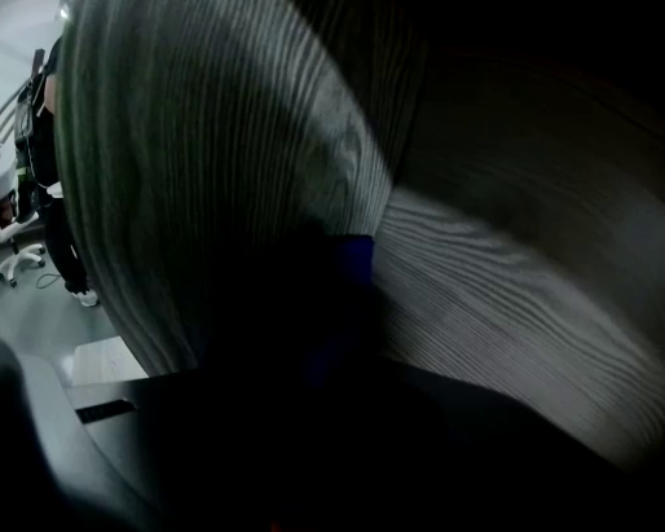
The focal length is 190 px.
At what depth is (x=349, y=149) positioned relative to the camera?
2.77 inches

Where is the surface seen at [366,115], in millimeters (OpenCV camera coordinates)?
(14, -60, 66)

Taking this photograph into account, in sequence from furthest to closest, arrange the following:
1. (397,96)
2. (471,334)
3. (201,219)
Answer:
1. (471,334)
2. (397,96)
3. (201,219)

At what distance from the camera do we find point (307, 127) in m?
0.054

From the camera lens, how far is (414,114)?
0.084 metres

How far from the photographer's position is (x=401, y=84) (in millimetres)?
67

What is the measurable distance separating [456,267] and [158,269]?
124mm

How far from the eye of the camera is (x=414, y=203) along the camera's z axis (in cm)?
10.1

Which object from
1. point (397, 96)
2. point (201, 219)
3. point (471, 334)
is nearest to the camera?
point (201, 219)

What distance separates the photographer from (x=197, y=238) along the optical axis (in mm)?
50

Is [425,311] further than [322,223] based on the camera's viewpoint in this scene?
Yes

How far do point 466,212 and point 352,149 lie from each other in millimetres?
62

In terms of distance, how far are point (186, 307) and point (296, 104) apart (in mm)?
76

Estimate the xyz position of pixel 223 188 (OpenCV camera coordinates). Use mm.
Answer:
(-31, -22, 48)

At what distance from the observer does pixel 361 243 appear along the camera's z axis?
0.372ft

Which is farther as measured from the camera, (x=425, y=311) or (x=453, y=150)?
(x=425, y=311)

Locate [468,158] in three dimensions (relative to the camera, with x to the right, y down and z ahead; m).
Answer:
(0.065, -0.050, 0.075)

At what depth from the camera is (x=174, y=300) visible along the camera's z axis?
0.054 meters

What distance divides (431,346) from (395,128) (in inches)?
4.83

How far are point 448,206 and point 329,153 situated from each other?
0.065 meters

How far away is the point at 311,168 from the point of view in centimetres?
6.4

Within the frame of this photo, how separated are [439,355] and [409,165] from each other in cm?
11.3

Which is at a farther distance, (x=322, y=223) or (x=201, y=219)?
(x=322, y=223)
